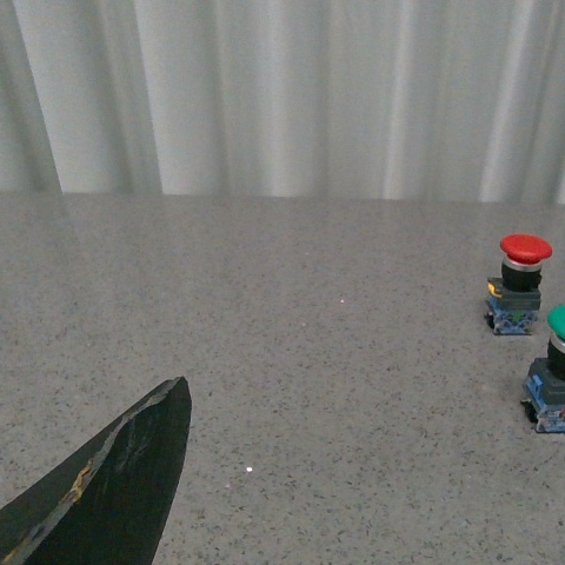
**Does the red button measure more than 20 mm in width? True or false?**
True.

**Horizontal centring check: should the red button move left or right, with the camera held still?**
left

